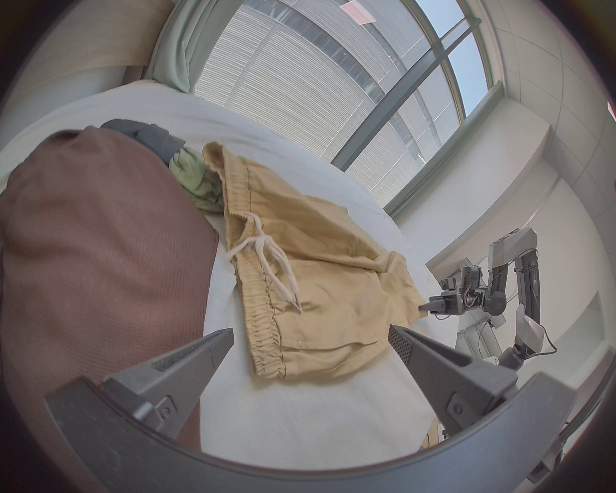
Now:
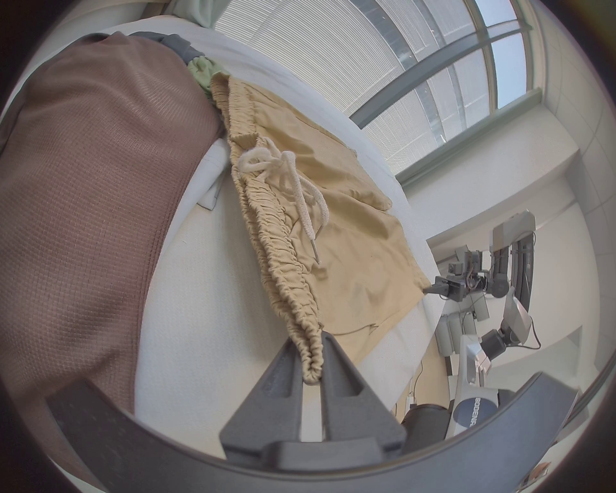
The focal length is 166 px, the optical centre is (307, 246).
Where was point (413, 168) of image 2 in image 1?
[400, 196]
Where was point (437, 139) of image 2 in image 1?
[416, 159]
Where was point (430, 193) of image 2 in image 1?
[420, 216]
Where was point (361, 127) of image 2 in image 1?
[344, 169]
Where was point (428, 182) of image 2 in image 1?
[417, 206]
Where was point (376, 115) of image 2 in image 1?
[356, 154]
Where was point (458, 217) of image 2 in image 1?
[452, 233]
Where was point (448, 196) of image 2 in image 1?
[438, 215]
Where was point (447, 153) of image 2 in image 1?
[429, 175]
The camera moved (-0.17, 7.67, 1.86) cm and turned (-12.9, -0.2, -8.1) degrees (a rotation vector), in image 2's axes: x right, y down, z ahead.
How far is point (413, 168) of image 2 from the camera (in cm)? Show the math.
In image 1: (400, 196)
Lens distortion: too large to triangulate
Estimated depth ≈ 163.2 cm
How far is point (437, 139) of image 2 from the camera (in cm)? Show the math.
In image 1: (416, 159)
Lens distortion: too large to triangulate
Estimated depth ≈ 136.8 cm
